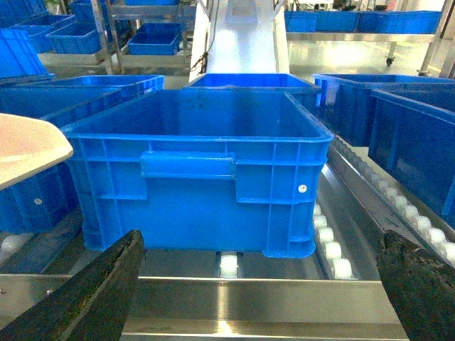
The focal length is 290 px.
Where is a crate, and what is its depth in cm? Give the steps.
Pixel: (214, 170)
Endpoints: (69, 165), (318, 176)
Apparent size = sqrt((318 - 69)**2 + (176 - 165)**2) = 249 px
Actual size ~ 28.8 cm
Depth = focal length * actual size / apparent size = 290 * 28.8 / 249 = 33.5 cm
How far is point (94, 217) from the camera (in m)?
0.361
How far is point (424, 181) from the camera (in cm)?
52.1
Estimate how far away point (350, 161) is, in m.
0.721
